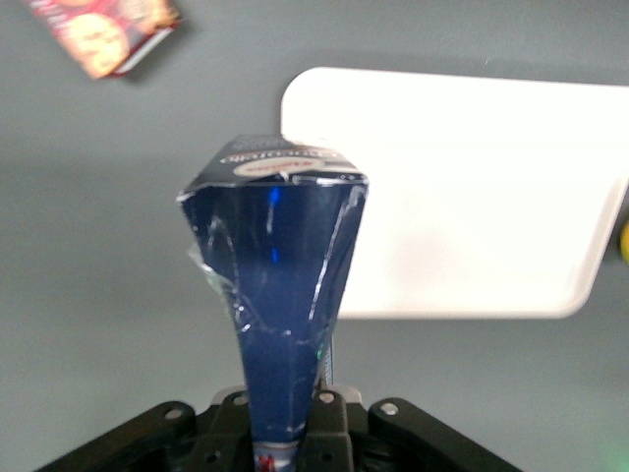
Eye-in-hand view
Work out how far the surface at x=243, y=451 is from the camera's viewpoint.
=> Looks like 9.0 cm.
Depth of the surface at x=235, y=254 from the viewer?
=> That's 8.0 cm.
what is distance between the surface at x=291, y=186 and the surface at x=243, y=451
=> About 6.4 cm apart.
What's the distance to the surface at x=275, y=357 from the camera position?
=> That's 8.6 cm.
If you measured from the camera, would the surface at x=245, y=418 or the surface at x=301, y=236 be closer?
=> The surface at x=301, y=236 is nearer the lens.
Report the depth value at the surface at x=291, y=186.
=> Approximately 7.6 cm.
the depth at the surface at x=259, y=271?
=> Around 8.1 cm.
